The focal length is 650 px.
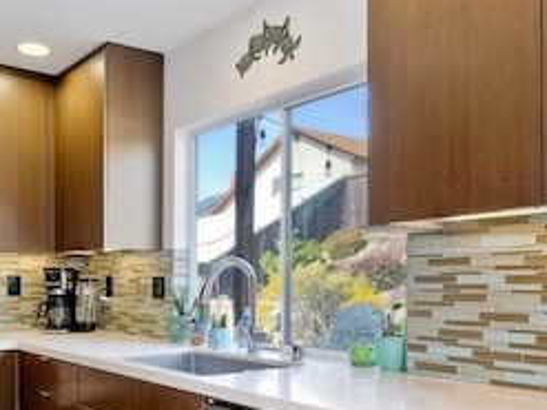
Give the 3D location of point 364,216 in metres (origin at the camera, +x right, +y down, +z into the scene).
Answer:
(0.32, 0.05, 2.40)

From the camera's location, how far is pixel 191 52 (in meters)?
3.21

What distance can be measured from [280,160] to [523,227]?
1.21 meters

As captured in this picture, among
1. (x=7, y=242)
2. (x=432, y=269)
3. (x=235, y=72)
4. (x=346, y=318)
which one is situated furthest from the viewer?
(x=7, y=242)

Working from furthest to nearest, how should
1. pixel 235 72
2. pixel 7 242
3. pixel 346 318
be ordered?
pixel 7 242
pixel 235 72
pixel 346 318

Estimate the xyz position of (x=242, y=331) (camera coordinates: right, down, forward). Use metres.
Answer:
(-0.13, 0.52, 2.60)

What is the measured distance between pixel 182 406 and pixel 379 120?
1.01 meters

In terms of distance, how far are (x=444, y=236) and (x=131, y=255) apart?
1963 millimetres

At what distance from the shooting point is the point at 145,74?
11.1 ft

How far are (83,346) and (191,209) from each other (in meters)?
0.90

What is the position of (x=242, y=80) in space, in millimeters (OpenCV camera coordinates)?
(-143, -516, 2858)

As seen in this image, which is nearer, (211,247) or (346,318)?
(346,318)

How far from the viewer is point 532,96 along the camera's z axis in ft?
4.88

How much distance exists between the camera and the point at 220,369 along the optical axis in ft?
8.60

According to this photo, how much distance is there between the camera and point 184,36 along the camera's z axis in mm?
3164

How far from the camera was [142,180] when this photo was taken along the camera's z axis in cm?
332

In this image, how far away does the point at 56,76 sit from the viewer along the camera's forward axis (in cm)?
371

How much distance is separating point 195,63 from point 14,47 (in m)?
0.94

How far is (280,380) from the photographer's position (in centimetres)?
191

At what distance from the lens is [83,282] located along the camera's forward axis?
11.9 ft

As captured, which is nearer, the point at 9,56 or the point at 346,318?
the point at 346,318

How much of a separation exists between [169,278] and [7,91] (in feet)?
4.57

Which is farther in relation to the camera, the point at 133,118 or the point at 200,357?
the point at 133,118
